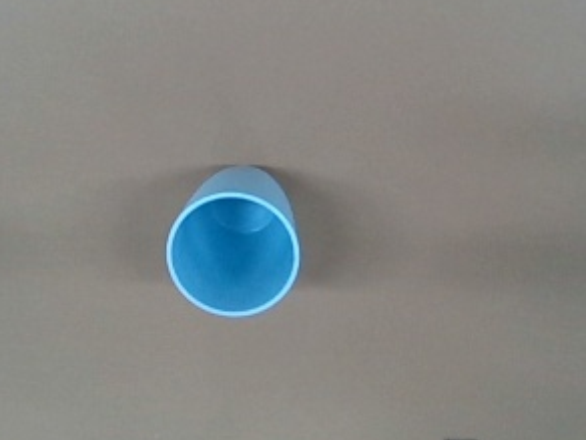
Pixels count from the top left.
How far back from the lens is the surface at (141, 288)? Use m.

0.589 m or so.

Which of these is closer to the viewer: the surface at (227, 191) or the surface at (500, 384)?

The surface at (227, 191) is nearer the lens.

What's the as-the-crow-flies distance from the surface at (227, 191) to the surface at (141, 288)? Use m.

It's about 0.162 m.

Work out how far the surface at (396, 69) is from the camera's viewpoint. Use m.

Depth: 0.524 m.

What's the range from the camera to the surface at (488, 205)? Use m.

Estimated at 0.555 m.

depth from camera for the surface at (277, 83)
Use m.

0.530 m, roughly.

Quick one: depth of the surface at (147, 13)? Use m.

Roughly 0.517 m.

